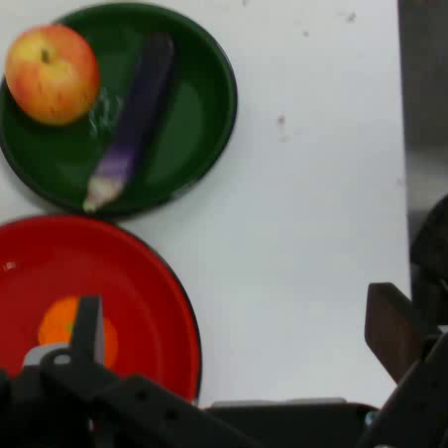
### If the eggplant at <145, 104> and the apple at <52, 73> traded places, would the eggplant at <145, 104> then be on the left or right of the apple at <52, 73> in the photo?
left

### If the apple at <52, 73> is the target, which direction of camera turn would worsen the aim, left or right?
right

